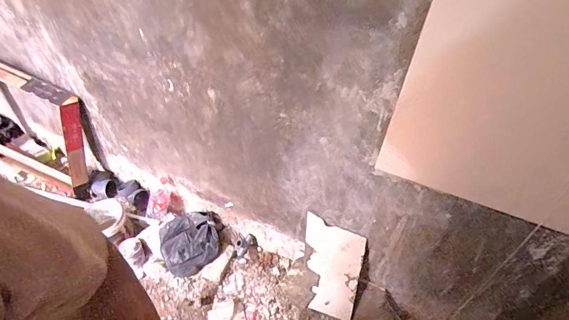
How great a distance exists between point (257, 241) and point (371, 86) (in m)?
0.957

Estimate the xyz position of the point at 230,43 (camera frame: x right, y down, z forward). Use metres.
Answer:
(-0.144, -0.308, 0.873)

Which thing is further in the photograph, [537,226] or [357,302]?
[357,302]

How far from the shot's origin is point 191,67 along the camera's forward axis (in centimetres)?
100.9

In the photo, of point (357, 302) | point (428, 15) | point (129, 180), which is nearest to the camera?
point (428, 15)

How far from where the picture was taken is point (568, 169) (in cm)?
73.4

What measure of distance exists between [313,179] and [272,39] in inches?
17.69

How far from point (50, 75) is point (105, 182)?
22.90 inches

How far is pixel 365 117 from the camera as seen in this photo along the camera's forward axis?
2.756 feet

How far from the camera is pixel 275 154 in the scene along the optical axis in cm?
106.8

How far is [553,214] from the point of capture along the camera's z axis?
30.71 inches

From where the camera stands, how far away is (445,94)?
748 mm

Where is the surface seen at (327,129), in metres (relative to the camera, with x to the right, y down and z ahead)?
(0.116, -0.083, 0.912)

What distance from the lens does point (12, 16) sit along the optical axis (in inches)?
47.63

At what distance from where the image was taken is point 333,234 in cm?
117.8

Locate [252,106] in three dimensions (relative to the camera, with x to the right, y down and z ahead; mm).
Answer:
(-98, -160, 996)

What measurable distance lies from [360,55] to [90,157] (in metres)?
1.468

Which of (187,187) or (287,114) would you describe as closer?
(287,114)

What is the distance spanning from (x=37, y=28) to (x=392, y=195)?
1384 millimetres

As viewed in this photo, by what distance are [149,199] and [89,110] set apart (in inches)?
18.90

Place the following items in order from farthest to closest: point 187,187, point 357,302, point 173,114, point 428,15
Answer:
1. point 187,187
2. point 357,302
3. point 173,114
4. point 428,15

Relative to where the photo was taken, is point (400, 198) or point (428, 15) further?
point (400, 198)

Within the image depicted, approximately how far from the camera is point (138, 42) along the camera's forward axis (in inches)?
41.88
